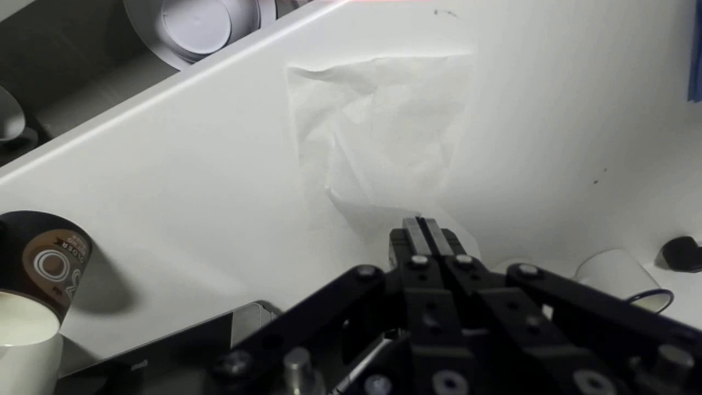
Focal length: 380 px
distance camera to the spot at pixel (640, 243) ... 21.7 inches
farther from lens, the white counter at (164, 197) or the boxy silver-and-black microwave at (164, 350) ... the boxy silver-and-black microwave
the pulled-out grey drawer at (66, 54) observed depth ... 17.6 inches
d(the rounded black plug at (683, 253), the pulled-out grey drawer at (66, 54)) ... 34.2 inches
